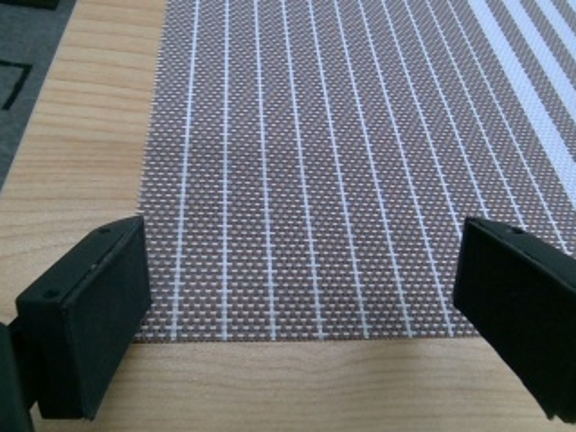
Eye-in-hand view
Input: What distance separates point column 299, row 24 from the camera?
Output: 17.1 cm.
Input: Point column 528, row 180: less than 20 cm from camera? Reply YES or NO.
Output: YES.
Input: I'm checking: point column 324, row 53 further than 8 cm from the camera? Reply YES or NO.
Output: YES.
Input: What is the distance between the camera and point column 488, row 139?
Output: 15.7 cm.
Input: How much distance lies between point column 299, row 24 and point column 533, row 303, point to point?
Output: 14.6 cm.
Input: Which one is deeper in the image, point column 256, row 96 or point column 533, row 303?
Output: Point column 256, row 96.
